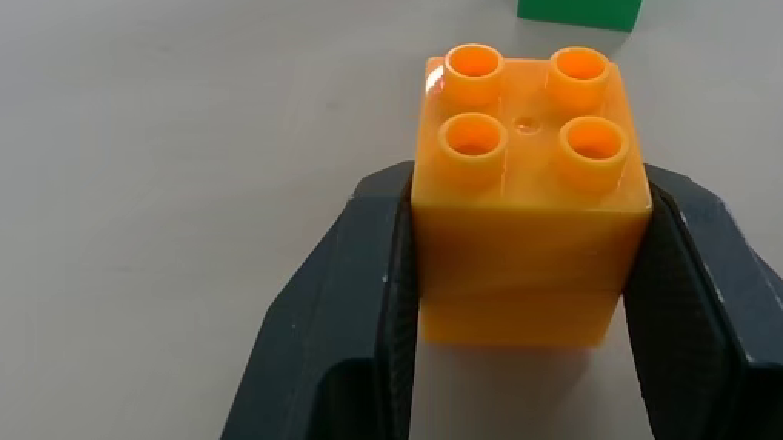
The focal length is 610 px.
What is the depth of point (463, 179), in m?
0.076
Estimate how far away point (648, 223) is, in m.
0.079
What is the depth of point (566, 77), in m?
0.088
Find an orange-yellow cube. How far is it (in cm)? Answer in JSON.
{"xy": [528, 217], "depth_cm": 7.7}
